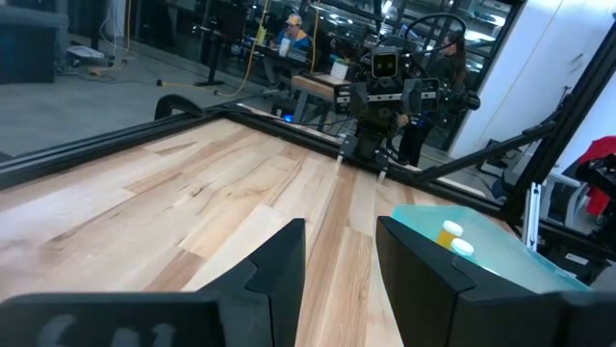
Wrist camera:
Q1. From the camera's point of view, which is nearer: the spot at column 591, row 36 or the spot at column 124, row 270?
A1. the spot at column 124, row 270

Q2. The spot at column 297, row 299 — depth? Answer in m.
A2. ~0.088 meters

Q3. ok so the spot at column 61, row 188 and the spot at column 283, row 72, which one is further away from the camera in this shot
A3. the spot at column 283, row 72

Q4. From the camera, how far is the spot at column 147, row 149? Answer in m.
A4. ~0.510 meters

